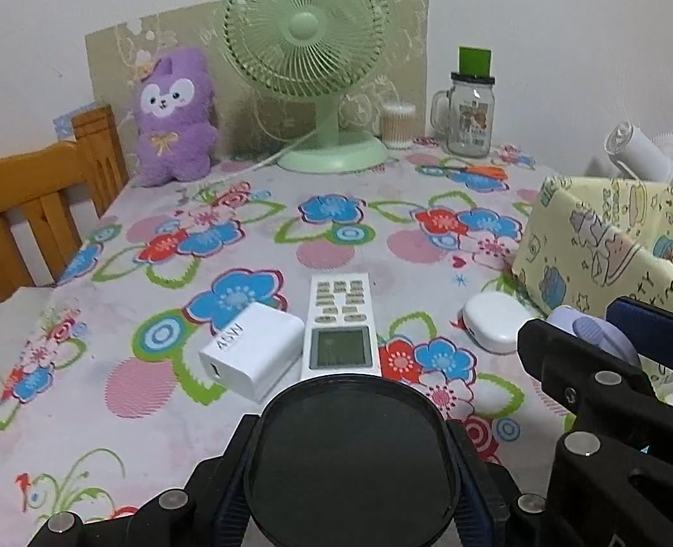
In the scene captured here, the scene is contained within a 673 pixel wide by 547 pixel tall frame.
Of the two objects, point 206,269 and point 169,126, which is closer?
point 206,269

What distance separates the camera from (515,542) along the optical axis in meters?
0.06

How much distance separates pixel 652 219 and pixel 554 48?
0.56 meters

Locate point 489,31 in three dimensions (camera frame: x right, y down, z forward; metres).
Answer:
(0.282, -0.475, 0.616)

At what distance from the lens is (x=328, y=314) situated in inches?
10.11

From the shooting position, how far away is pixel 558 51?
2.116ft

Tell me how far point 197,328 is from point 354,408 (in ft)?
0.67

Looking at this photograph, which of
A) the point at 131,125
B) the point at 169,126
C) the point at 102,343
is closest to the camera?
the point at 102,343

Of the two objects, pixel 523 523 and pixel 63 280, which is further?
pixel 63 280

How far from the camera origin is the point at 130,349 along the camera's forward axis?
10.67 inches

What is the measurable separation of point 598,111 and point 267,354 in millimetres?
935

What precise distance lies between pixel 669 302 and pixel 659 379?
0.05m

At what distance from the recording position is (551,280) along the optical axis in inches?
10.37

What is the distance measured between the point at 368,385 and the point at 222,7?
1.601 feet

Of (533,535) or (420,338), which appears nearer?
(533,535)

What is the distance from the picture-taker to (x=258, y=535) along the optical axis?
158 mm

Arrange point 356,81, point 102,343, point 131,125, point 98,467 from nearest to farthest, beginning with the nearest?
1. point 98,467
2. point 102,343
3. point 356,81
4. point 131,125

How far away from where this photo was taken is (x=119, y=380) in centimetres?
24.4

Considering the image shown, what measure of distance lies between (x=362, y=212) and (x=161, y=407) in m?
0.29

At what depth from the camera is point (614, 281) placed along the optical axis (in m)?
0.20

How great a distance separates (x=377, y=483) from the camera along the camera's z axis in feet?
0.29

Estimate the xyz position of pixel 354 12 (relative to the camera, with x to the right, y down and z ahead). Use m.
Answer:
(0.019, -0.311, 0.395)

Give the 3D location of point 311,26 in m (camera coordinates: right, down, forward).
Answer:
(-0.030, -0.290, 0.397)
